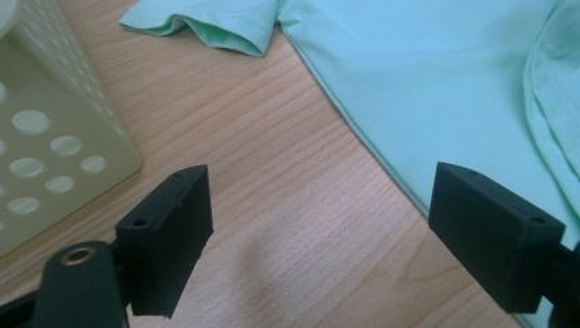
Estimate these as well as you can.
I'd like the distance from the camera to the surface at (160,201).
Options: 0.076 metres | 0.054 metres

0.076 metres

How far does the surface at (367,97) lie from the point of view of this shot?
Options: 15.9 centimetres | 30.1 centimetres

15.9 centimetres

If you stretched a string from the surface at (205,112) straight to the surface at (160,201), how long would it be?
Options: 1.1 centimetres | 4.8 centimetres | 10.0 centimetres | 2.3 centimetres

10.0 centimetres

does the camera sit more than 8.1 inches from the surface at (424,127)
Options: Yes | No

No

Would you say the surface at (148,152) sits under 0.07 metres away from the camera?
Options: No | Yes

No

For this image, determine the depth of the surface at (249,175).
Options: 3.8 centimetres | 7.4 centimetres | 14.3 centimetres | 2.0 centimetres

14.3 centimetres

